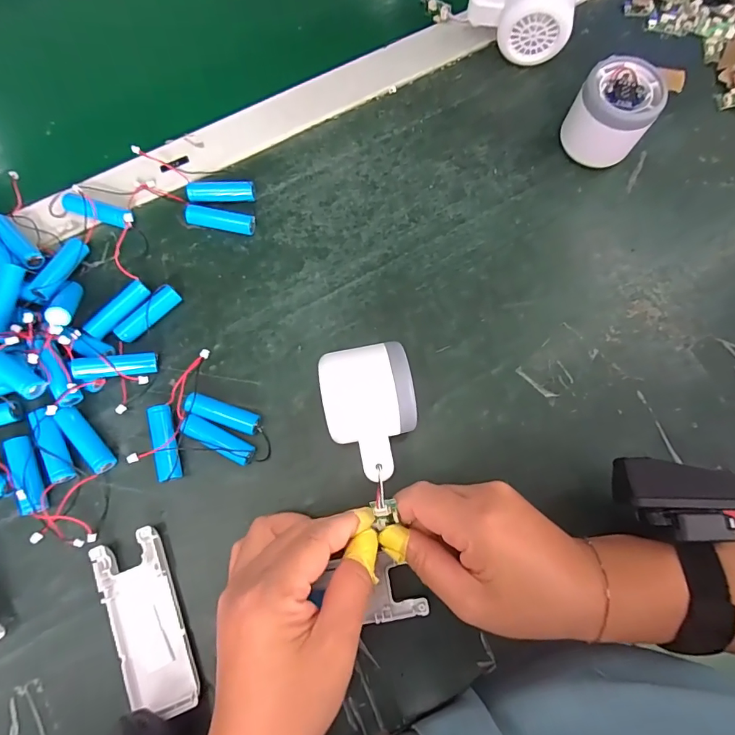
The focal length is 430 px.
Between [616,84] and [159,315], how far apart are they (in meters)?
0.377

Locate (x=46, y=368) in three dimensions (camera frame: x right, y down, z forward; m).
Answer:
(-0.206, 0.001, 0.281)

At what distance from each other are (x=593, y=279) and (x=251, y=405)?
0.276 m

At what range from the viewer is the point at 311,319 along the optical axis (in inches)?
12.82

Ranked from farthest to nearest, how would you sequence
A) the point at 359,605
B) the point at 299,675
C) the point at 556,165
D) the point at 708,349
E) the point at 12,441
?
the point at 556,165, the point at 708,349, the point at 12,441, the point at 359,605, the point at 299,675

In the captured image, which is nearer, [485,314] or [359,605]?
[359,605]

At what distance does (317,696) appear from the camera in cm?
19.7

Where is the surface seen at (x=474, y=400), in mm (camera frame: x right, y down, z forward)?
(76, 24, 308)

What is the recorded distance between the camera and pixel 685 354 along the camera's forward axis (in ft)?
1.031

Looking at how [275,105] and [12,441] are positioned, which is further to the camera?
[275,105]

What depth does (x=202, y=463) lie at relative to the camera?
0.978 ft

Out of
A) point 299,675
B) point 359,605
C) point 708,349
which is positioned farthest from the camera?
point 708,349

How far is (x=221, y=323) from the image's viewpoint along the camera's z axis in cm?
32.2

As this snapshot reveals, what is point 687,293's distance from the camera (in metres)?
0.329

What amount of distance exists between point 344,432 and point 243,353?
0.348 ft

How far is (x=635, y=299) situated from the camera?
0.329m

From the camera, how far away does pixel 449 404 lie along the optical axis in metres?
0.307

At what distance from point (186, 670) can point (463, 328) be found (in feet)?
0.936

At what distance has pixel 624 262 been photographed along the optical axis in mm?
338

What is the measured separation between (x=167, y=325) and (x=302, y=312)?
9.9 centimetres

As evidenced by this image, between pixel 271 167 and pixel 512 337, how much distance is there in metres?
0.237

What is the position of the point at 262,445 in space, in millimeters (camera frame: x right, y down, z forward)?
(-73, 55, 301)
